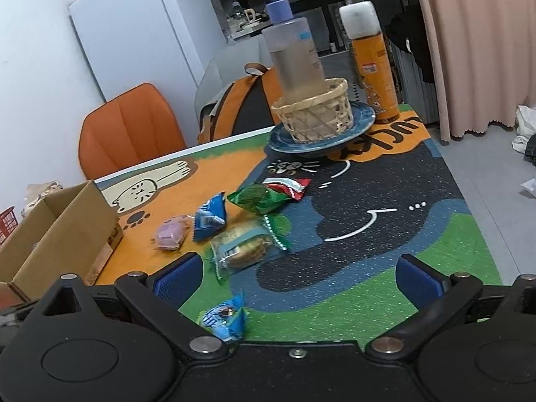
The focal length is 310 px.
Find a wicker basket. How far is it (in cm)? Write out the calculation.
Position in the image: (320, 117)
Edges: (284, 126), (348, 101)
Apparent size = √((348 − 284)² + (126 − 101)²) = 69 px
Real size ≈ 9.6 cm
Distance = focal length × real size ÷ apparent size = 310 × 9.6 ÷ 69 = 43.1 cm
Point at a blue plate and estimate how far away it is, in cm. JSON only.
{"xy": [280, 142], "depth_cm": 44.7}
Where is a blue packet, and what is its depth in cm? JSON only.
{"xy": [211, 215], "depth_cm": 33.9}
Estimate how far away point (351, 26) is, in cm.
38.5
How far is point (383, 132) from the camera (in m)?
0.443
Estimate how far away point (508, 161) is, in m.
1.345
